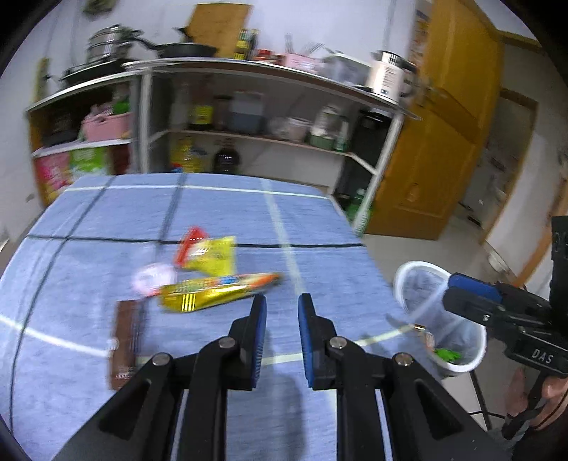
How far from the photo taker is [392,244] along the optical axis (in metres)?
1.21

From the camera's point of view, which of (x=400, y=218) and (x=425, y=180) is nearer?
(x=425, y=180)

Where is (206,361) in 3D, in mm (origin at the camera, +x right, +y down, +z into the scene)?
(-26, 42, 66)

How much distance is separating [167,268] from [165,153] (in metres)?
1.02

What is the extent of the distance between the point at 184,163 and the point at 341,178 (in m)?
0.91

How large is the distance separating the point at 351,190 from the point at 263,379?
1190mm

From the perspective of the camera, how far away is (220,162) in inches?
40.74

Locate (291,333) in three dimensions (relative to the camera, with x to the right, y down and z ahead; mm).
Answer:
(10, 87, 198)

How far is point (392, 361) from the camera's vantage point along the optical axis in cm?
6.6

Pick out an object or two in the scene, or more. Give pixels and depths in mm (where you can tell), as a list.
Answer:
- pale pink round scrap (152, 278): 205 mm
- blue checked cloth-covered worktop (319, 220): 374 mm
- long gold-and-orange foil snack wrapper (216, 290): 198 mm
- flat dark brown rectangular wrapper (126, 340): 144 mm
- pale plastic liner (461, 367)

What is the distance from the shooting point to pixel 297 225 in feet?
1.13

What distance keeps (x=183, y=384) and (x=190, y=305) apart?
0.13 metres

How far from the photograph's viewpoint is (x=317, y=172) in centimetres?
132.0

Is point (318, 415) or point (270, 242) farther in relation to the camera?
point (270, 242)

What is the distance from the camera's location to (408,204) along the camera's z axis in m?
1.12

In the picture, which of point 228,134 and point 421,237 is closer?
point 228,134

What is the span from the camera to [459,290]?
112 mm

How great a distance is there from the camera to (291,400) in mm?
146
